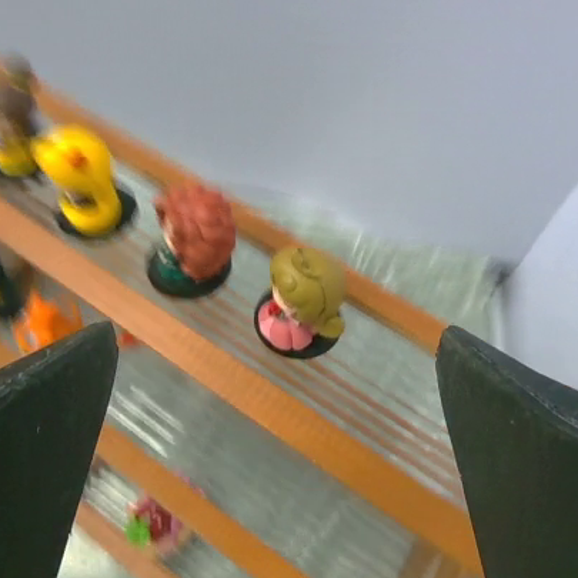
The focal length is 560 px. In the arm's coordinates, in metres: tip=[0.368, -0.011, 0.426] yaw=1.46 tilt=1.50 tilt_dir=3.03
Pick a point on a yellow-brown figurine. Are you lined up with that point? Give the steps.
Yellow-brown figurine: pixel (298, 321)
Spot straight below the gripper: (252, 533)
Error right in the image ≈ 0.016 m
Error up in the image ≈ 0.067 m
Image right, in the arm's axes = (cos(yaw), sin(yaw)) = (cos(1.46), sin(1.46)) = (0.111, 0.994)
Image up, in the arm's axes = (-sin(yaw), cos(yaw)) = (-0.994, 0.111)
Move = error right × image right + error up × image up = 0.016 × (0.111, 0.994) + 0.067 × (-0.994, 0.111) = (-0.065, 0.023) m
Goal = tip + move = (0.368, -0.011) + (-0.065, 0.023) = (0.303, 0.012) m
Distance to move = √((-0.065)² + 0.023²) = 0.069 m
Lined up (within 0.02 m)? 0.069 ≥ 0.02, so no
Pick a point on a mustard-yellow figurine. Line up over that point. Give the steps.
Mustard-yellow figurine: pixel (73, 157)
Spot straight below the gripper: (252, 533)
Error right in the image ≈ -0.099 m
Error up in the image ≈ 0.131 m
Image right, in the arm's axes = (cos(yaw), sin(yaw)) = (cos(1.46), sin(1.46)) = (0.111, 0.994)
Image up, in the arm's axes = (-sin(yaw), cos(yaw)) = (-0.994, 0.111)
Move = error right × image right + error up × image up = -0.099 × (0.111, 0.994) + 0.131 × (-0.994, 0.111) = (-0.141, -0.084) m
Goal = tip + move = (0.368, -0.011) + (-0.141, -0.084) = (0.227, -0.095) m
Distance to move = √((-0.141)² + (-0.084)²) = 0.164 m
Lined up already (within 0.02 m)? 0.164 ≥ 0.02, so no
